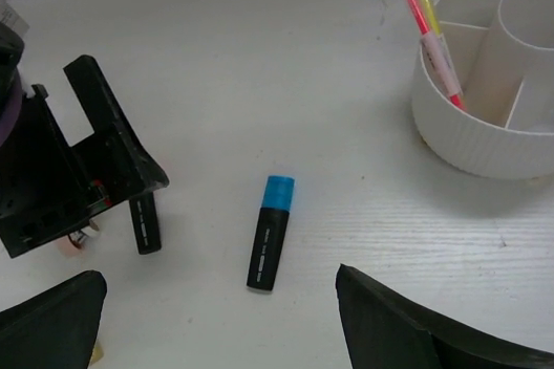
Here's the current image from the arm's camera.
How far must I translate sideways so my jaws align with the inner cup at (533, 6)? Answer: About 21.0 cm to the right, I think.
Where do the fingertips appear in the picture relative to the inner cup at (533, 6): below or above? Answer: In the picture, the fingertips are below the inner cup at (533, 6).
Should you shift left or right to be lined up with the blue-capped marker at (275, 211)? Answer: Right, that's it.
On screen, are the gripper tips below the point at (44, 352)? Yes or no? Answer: No.
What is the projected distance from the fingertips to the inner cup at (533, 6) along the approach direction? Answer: 21.0 cm in the pointing direction.
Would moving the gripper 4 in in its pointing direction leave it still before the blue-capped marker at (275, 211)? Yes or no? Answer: yes
